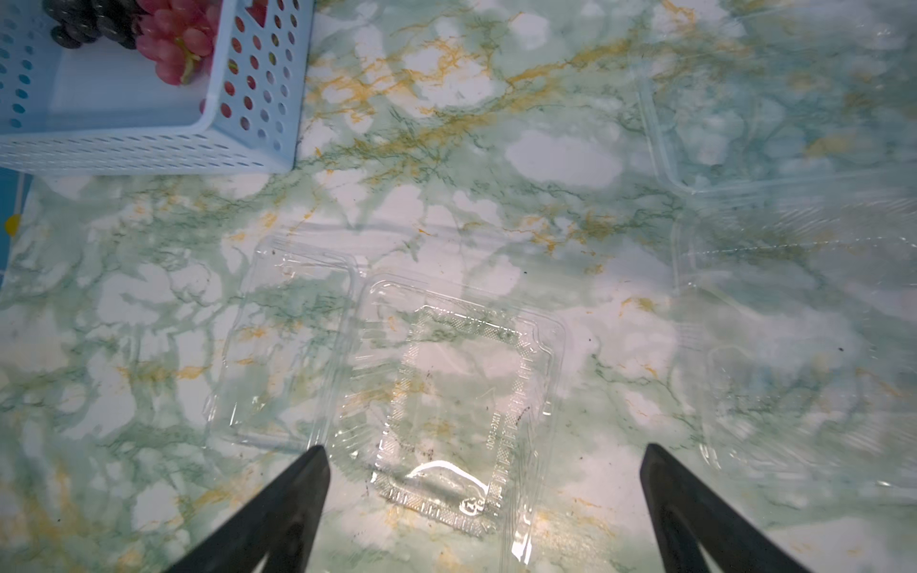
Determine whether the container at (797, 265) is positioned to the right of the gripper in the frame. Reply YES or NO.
YES.
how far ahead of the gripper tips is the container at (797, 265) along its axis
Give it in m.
Around 0.129 m to go.
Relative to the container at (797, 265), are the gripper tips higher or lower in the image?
The gripper tips are lower in the image.
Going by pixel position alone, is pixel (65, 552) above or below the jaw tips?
Pixel (65, 552) appears below the jaw tips in the image.
